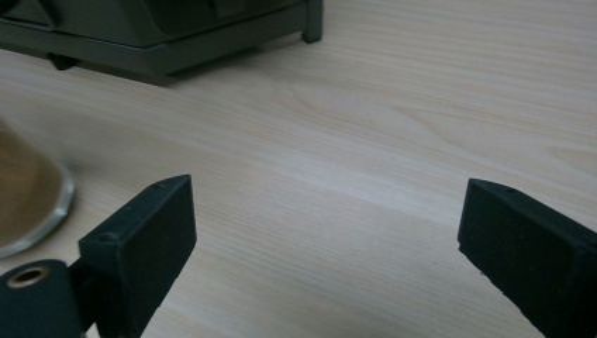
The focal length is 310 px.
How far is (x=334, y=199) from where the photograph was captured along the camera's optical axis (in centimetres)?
11.0

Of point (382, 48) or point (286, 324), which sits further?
point (382, 48)

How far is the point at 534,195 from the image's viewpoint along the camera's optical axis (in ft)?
0.351

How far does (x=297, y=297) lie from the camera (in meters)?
0.092

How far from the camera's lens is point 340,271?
0.314ft

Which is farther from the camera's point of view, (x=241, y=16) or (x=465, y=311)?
(x=241, y=16)

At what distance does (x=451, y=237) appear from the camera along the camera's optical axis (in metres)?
0.100

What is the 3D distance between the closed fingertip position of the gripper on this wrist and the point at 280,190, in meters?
0.015

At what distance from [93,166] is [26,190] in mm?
25

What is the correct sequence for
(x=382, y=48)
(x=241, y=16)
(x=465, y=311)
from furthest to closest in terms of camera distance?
(x=382, y=48)
(x=241, y=16)
(x=465, y=311)

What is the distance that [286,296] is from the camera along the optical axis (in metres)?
0.092

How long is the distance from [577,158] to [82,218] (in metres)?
0.185

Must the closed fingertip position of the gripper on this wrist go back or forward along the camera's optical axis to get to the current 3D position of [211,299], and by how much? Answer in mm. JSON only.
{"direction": "back", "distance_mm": 20}

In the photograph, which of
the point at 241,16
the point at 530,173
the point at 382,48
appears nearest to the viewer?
the point at 530,173

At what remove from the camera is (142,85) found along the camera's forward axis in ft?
0.497

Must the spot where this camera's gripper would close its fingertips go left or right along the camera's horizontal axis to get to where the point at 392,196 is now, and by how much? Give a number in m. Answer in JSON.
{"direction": "right", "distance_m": 0.025}

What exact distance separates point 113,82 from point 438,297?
0.559ft

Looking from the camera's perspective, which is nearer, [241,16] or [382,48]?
[241,16]

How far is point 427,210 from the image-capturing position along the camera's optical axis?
106 millimetres

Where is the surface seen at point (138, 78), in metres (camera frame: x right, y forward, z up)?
(-0.081, 0.155, 0.046)

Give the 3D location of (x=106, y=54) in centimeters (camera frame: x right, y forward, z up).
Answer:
(-8.8, 13.9, 5.3)

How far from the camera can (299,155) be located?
0.122 meters

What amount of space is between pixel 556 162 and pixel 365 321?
94 millimetres

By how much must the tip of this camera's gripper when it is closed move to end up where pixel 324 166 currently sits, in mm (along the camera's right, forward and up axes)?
(1, 6, 7)

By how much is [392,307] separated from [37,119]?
17.0 cm

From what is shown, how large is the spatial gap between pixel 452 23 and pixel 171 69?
15.2cm

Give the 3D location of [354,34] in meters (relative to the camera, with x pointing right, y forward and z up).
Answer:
(0.031, 0.169, 0.074)
